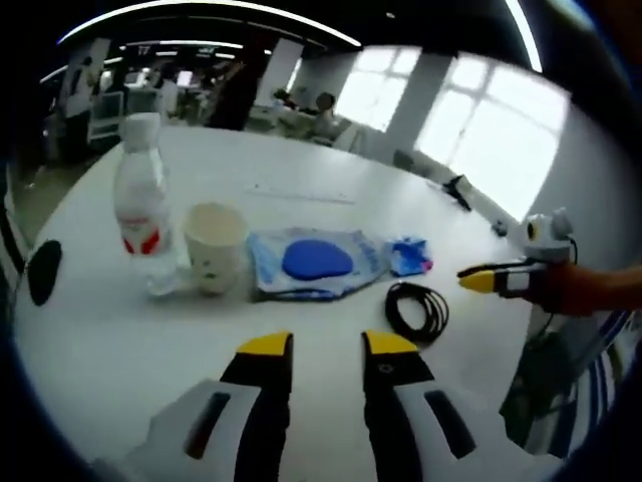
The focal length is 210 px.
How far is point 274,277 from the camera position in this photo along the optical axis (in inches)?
9.77

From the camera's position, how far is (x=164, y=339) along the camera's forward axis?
142mm

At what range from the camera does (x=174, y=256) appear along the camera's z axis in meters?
0.173

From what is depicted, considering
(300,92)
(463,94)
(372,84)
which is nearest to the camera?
(463,94)

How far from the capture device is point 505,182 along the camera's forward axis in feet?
5.427

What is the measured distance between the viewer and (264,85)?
415.7 centimetres

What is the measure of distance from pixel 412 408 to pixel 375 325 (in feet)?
0.721

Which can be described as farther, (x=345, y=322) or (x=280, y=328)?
(x=345, y=322)

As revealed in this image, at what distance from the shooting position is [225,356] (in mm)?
161

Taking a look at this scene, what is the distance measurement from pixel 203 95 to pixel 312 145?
8.843 feet

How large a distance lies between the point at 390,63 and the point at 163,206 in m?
4.200

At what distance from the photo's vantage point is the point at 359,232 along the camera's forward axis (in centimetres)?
37.9

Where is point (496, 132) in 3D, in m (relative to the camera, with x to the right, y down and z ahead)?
(1.904, -1.231, 1.618)

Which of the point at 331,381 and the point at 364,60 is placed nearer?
the point at 331,381

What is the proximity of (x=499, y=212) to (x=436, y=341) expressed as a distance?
2.224 meters

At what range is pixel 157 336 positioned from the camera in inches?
5.53

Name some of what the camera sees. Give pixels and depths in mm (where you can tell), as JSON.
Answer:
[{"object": "clear water bottle", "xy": [139, 202]}, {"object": "coiled black cable", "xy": [416, 310]}, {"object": "blue patterned tissue pack", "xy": [409, 254], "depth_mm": 416}, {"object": "white paper cup", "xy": [215, 246], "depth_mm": 161}, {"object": "white table", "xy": [100, 331]}]

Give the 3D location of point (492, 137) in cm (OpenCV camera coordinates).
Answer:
(186.6, -117.8, 167.8)
